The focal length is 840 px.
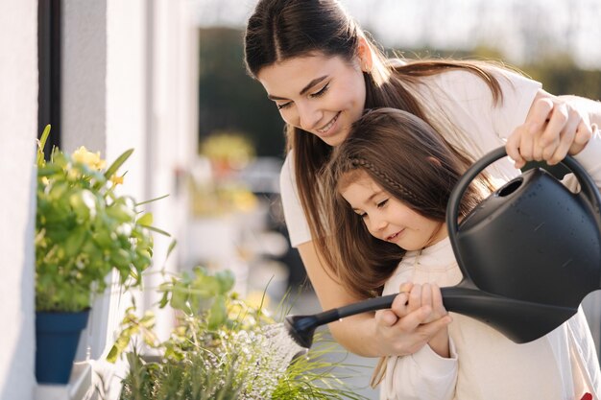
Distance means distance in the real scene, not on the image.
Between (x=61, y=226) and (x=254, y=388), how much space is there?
20.6 inches

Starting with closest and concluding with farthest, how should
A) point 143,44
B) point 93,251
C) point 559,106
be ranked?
point 93,251
point 559,106
point 143,44

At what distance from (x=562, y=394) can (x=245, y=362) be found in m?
0.57

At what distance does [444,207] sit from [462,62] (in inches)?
17.8

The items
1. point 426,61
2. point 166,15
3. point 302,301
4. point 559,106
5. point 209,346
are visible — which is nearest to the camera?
point 559,106

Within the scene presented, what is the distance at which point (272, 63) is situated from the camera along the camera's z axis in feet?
5.83

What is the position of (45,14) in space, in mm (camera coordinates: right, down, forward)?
(-554, -403, 1830)

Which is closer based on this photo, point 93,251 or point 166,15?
point 93,251

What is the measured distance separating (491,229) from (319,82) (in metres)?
0.57

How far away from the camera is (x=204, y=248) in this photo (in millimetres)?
7449

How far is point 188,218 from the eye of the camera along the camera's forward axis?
8.10 m

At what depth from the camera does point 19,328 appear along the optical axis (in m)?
1.04

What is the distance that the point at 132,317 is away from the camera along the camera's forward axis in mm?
1520

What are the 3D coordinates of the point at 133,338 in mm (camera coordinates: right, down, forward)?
(-362, 301, 1832)

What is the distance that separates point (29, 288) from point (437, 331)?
70 centimetres

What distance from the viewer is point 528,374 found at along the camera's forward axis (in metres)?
1.50

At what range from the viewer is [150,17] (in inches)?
139

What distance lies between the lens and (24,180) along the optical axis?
106 cm

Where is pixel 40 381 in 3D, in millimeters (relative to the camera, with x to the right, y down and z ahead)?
(-356, 249, 1154)

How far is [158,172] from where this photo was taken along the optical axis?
148 inches

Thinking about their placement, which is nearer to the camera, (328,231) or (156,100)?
(328,231)

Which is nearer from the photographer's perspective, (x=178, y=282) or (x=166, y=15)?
(x=178, y=282)

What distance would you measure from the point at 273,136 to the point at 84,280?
14819 millimetres
